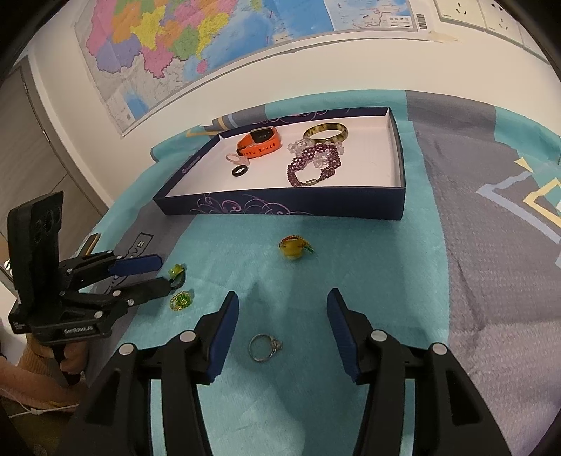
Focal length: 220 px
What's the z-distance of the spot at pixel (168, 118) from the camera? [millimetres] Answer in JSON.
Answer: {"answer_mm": 458}
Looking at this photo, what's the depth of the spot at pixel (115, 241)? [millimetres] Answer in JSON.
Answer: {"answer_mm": 297}
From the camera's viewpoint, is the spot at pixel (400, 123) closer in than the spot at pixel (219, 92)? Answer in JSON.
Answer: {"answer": true}
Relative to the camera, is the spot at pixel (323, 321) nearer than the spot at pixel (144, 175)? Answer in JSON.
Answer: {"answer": true}
